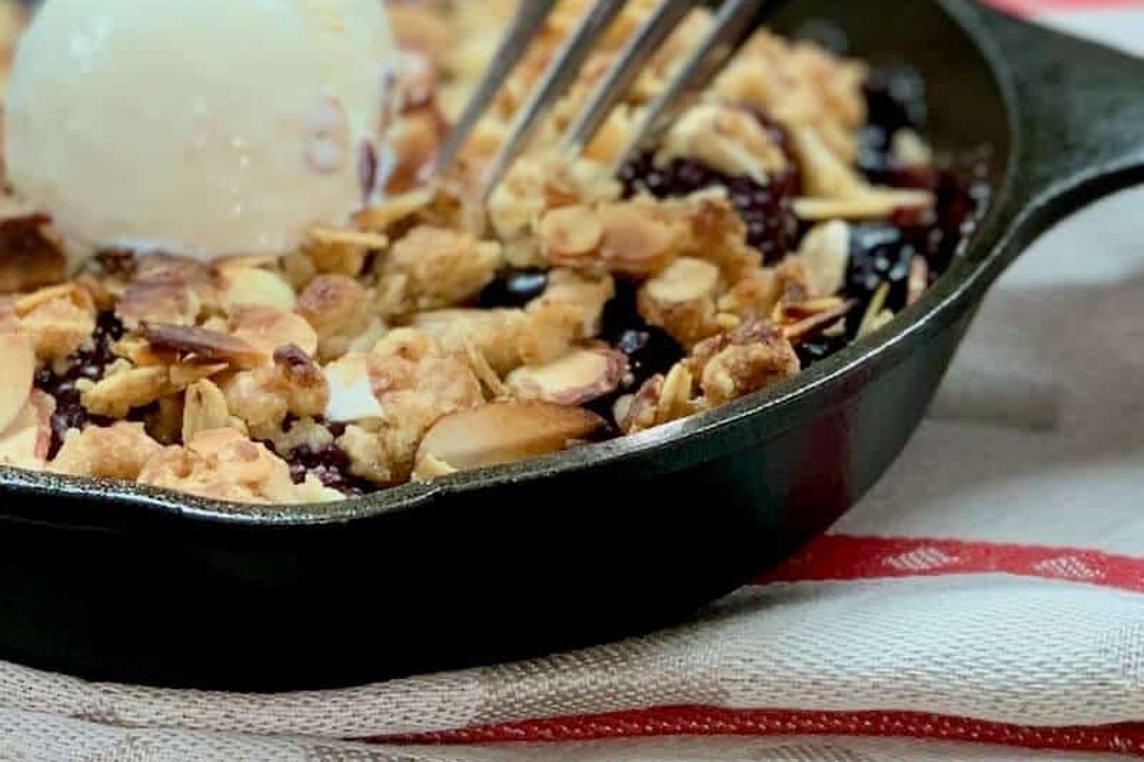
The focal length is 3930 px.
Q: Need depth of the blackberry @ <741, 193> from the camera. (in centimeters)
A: about 44.4 centimetres
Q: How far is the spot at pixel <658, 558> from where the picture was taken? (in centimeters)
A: about 40.0 centimetres
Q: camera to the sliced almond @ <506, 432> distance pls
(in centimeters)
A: about 40.4 centimetres
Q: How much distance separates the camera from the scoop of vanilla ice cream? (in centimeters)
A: about 43.9 centimetres
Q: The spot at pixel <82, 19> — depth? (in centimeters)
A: about 44.7 centimetres
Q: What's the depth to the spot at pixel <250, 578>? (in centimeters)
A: about 39.0 centimetres
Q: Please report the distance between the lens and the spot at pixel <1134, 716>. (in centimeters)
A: about 39.7 centimetres
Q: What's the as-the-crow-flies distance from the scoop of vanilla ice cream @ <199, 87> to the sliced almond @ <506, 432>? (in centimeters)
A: about 6.0 centimetres
